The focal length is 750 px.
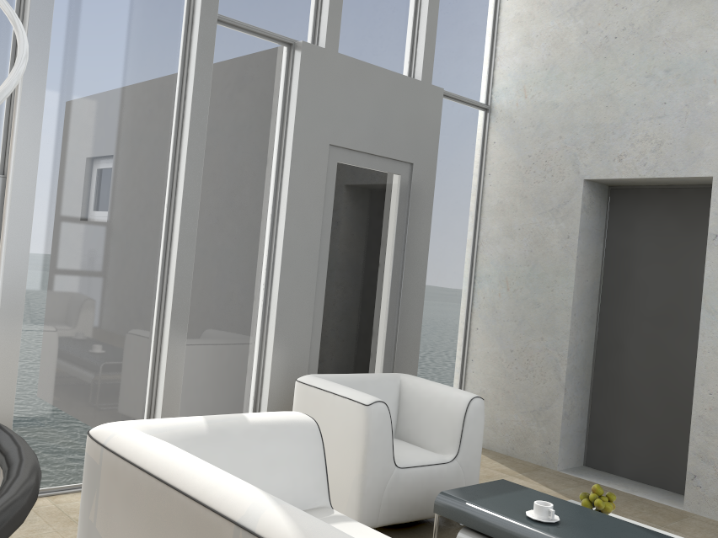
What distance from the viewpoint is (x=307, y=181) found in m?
4.73

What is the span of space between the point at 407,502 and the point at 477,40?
12.4ft

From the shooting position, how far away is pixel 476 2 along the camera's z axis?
5.91 metres

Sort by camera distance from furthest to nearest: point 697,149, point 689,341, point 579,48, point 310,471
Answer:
point 579,48 > point 689,341 > point 697,149 > point 310,471

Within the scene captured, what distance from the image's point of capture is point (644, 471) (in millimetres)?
5317

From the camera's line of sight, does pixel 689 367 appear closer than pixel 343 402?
No

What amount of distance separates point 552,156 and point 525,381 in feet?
5.58

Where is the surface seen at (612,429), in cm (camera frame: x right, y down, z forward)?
(184, 117, 551)

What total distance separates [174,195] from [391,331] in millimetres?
1941

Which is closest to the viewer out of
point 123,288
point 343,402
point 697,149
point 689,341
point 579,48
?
point 343,402

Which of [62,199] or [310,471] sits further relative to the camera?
[62,199]

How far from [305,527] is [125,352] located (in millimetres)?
2606

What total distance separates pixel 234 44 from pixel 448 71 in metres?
1.95

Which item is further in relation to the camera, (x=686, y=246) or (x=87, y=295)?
(x=686, y=246)

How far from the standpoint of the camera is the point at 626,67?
521 centimetres

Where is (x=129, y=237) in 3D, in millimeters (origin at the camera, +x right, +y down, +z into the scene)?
(-1261, -171, 4068)

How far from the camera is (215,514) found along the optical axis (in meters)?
1.93

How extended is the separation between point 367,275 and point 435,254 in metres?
0.80

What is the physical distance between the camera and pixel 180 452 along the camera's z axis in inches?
90.9

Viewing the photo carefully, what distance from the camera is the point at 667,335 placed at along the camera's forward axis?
5250 millimetres

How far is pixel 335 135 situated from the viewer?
487 centimetres

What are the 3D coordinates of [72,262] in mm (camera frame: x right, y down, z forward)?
(-1495, -35, 3866)

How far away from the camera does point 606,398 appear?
18.2 feet
